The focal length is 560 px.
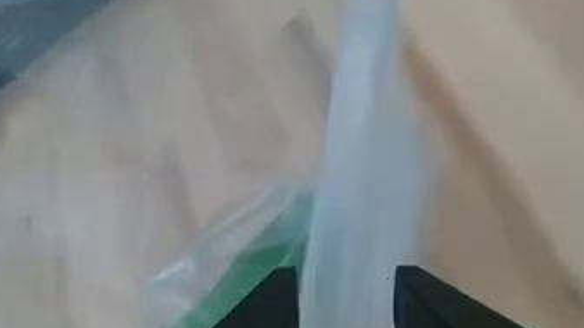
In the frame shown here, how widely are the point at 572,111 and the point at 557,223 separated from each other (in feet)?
0.181

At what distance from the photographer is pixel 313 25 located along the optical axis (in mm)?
360

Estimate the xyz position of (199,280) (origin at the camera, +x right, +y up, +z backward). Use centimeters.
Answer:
(-5.3, -6.8, -32.2)

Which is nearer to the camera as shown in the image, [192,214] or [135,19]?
[192,214]

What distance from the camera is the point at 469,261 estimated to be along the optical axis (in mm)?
256

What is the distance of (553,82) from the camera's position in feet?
0.896

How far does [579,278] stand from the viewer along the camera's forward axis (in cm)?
23.2

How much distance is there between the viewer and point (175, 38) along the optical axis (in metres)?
0.417

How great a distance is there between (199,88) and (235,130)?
0.165 feet

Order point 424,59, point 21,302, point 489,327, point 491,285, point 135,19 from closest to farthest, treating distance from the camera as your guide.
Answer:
point 489,327 → point 491,285 → point 424,59 → point 21,302 → point 135,19

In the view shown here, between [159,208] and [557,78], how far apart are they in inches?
9.41

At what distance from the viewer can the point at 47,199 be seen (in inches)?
16.43

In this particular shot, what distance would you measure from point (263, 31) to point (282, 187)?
0.380 feet

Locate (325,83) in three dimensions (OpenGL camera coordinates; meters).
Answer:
(0.020, 0.047, -0.337)

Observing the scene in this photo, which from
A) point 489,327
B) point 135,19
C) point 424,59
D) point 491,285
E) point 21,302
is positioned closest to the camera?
point 489,327

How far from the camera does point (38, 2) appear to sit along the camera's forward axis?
473 millimetres

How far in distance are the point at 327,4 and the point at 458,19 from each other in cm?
8.7

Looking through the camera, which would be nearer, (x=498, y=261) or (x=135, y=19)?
(x=498, y=261)

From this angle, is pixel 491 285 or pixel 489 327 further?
pixel 491 285

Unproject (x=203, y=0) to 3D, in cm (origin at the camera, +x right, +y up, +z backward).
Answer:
(-6.5, 11.8, -41.9)

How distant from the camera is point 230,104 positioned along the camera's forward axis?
36.6cm

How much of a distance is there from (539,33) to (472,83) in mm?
40

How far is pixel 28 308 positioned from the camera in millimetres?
381
